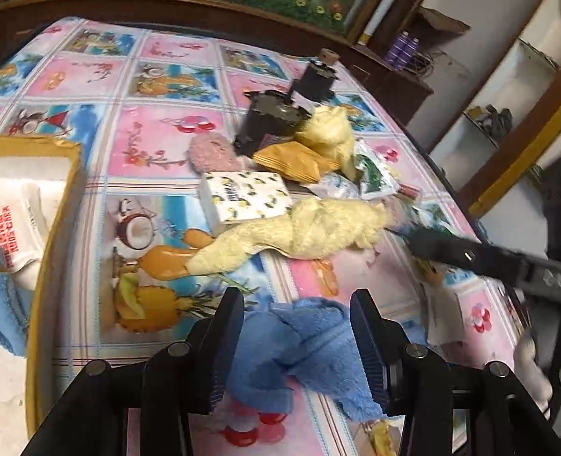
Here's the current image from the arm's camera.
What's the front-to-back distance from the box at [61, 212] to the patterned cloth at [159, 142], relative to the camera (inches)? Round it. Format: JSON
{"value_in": 5}
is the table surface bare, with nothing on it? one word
No
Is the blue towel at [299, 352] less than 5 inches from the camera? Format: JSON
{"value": false}
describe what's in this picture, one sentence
Black gripper fingers reach over a table with a colorful fruit-patterned cover, holding crumpled blue and pale yellow items, a small white box, wrappers and dark objects, with a bin at the left edge.
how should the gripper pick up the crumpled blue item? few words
pinch a raised fold gently
